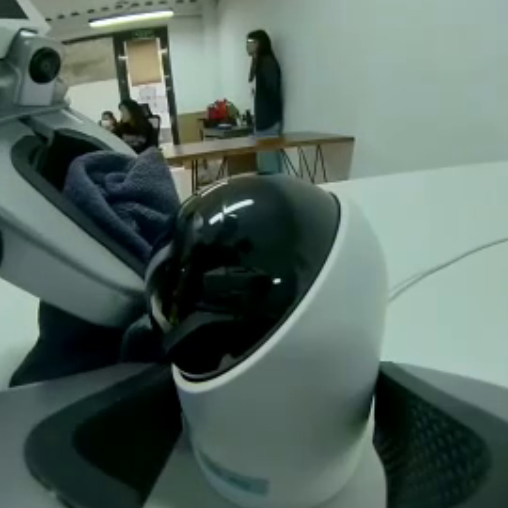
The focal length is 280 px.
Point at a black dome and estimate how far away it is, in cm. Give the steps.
Location: (254, 239)
Edges: (183, 373), (281, 178)
Span in the image = sqrt((281 - 183)^2 + (373 - 178)^2) = 218 px
Actual span ≈ 5.3 cm
Distance from the camera = focal length * actual span / span in the image = 280 * 5.3 / 218 = 6.8 cm
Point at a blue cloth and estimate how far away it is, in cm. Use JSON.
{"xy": [128, 196], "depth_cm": 10.6}
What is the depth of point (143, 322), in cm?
9.2
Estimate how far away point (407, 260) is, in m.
0.248
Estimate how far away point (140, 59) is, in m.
3.797
